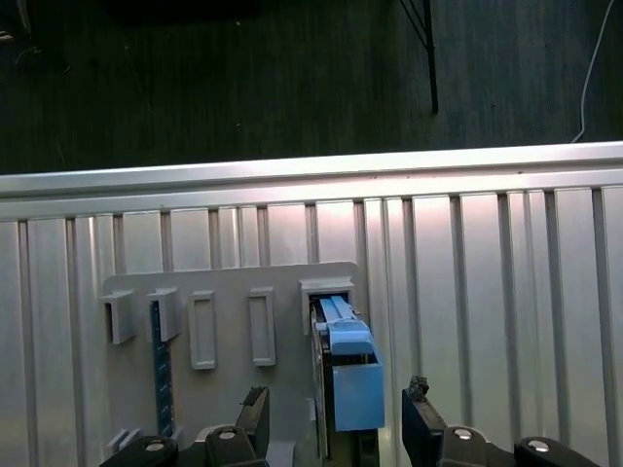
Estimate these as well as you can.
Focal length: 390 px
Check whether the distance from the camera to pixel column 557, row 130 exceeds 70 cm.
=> Yep
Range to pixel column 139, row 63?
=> 113.1 cm
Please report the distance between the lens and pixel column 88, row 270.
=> 31.2 cm
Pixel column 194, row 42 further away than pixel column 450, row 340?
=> Yep
